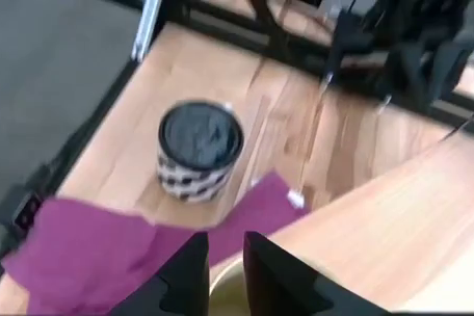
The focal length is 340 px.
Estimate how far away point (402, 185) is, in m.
0.347
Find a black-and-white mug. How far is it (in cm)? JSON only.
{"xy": [193, 175], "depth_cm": 39.4}
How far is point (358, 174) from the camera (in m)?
0.534
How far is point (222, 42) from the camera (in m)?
0.624
